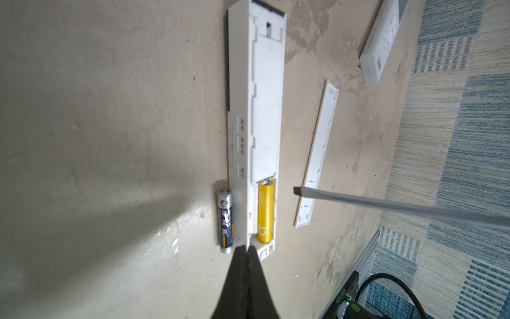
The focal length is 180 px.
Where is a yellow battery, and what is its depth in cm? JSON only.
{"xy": [266, 186], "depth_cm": 11.7}
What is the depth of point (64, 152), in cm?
6.9
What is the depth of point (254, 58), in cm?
9.3
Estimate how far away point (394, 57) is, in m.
0.337
